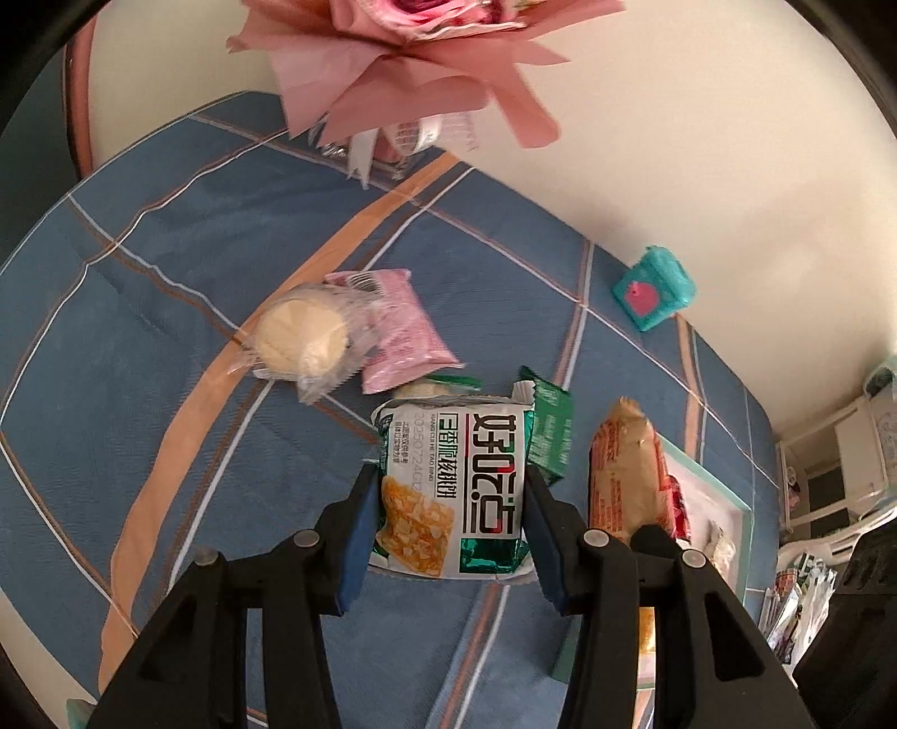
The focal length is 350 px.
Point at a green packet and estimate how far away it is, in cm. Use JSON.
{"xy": [453, 454], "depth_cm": 11.4}
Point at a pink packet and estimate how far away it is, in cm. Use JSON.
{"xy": [412, 347], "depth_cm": 21.0}
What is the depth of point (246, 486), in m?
0.173
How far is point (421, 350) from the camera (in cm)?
21.3
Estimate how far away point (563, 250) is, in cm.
39.3
